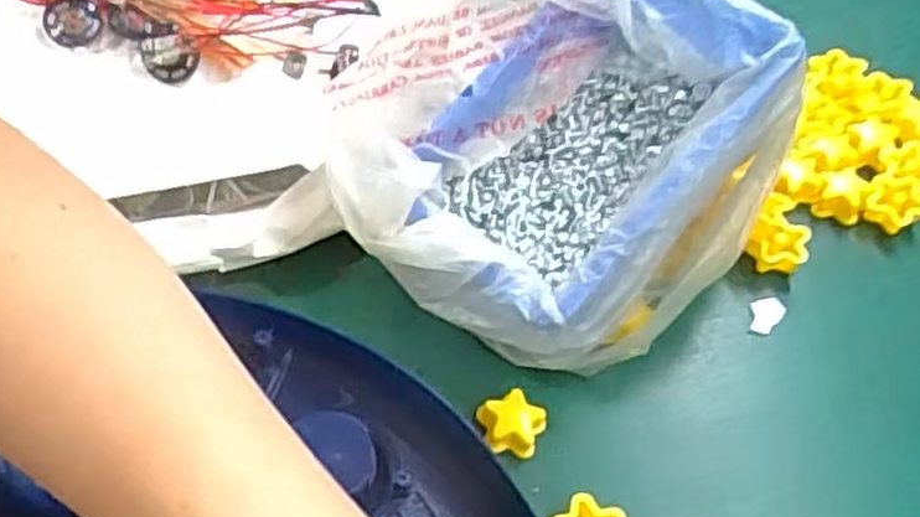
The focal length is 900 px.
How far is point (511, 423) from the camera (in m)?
0.35
